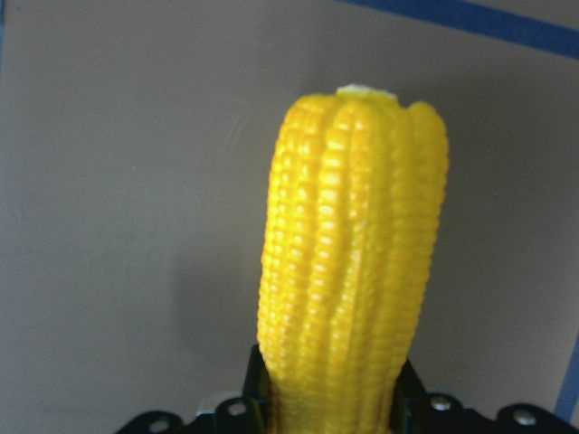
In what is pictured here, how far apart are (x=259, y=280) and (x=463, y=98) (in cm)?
10.2

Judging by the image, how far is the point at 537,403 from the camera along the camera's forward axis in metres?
0.183

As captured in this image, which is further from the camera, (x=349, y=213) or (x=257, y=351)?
(x=257, y=351)

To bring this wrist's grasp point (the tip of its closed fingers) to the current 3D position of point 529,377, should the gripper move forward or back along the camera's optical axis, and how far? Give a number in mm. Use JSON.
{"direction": "forward", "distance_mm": 20}

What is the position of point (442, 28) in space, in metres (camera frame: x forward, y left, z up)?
(0.149, -0.053, 0.067)

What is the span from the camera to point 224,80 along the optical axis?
14.5 centimetres

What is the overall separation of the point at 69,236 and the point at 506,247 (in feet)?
0.546

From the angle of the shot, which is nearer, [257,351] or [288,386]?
[288,386]

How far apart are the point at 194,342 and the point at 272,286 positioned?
5.8 centimetres

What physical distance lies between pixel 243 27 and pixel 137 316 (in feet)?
0.364

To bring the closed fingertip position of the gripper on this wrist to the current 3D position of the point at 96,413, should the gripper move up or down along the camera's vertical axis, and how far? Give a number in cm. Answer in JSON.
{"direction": "down", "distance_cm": 1.8}

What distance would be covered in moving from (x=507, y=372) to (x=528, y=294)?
0.116 feet

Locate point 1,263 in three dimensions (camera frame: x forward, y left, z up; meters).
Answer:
(0.148, 0.104, -0.017)

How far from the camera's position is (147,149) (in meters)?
0.146

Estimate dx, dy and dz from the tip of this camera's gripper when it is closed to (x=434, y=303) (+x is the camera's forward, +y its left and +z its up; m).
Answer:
(0.009, -0.045, 0.023)

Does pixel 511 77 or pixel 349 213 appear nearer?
pixel 349 213

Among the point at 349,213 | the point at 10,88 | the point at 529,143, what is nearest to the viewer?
the point at 349,213

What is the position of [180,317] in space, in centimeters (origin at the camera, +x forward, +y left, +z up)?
(15.9, 4.3, -3.9)

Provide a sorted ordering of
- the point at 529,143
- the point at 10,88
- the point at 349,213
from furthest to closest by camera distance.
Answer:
the point at 529,143 → the point at 10,88 → the point at 349,213

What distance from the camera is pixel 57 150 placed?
143 millimetres

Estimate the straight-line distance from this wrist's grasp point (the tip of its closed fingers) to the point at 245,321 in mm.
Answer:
35

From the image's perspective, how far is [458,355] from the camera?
17.5cm

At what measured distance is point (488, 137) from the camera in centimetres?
15.9

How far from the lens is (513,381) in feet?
0.590

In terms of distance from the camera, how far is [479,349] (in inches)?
6.90

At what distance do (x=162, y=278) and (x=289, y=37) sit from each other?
0.321 ft

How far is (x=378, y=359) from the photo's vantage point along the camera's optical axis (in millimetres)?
120
